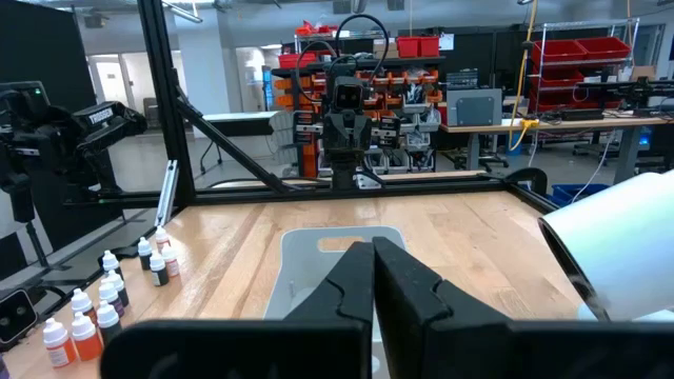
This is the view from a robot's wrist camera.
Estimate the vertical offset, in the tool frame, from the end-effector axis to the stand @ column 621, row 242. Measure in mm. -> Down 74 millimeters
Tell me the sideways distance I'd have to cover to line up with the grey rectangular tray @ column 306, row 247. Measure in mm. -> Left 49 millimeters
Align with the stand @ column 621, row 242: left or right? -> Right
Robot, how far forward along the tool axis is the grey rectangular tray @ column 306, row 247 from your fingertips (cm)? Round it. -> 27 centimeters
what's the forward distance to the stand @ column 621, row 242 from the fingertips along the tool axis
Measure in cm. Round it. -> 14 centimeters
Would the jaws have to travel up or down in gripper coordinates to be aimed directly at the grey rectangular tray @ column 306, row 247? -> Down
